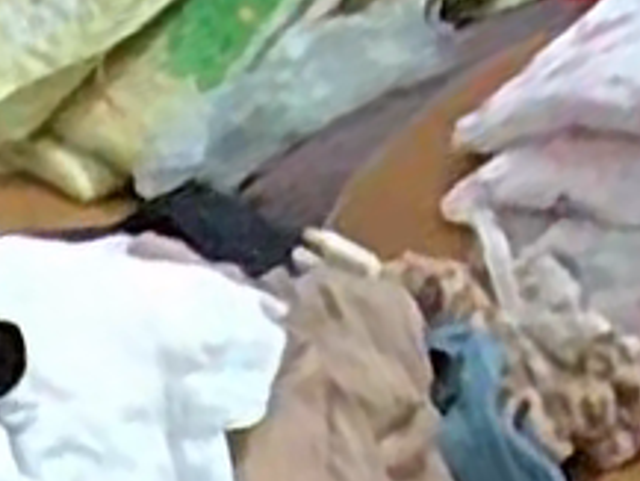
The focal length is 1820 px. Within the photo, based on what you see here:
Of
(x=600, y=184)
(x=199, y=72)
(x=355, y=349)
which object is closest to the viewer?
(x=355, y=349)

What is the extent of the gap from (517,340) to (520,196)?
14.9 cm

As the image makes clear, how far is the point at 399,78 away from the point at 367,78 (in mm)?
24

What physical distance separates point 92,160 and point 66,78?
69 mm

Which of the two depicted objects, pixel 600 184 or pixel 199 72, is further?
pixel 199 72

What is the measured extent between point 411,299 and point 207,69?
17.37 inches

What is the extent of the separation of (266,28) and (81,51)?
160 mm

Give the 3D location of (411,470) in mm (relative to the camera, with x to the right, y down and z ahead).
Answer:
(45, 115, 924)

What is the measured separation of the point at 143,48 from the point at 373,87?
21.7 centimetres

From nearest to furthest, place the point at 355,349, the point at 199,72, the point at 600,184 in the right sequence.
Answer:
the point at 355,349 < the point at 600,184 < the point at 199,72

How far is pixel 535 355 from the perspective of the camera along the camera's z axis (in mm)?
1005

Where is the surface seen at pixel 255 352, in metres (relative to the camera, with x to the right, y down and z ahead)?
(-0.031, 0.053, 0.867)

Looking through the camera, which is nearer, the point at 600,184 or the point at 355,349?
the point at 355,349

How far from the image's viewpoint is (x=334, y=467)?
0.872 metres

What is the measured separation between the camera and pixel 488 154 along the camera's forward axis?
1.189m

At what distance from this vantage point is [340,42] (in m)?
1.356

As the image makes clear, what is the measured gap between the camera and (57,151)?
56.79 inches

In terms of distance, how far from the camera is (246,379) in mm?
853

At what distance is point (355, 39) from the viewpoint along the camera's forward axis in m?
1.361

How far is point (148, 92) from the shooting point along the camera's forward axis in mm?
1425

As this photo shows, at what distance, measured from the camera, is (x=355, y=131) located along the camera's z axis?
4.325 feet

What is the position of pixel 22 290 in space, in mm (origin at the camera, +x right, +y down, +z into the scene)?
(-136, 23, 827)
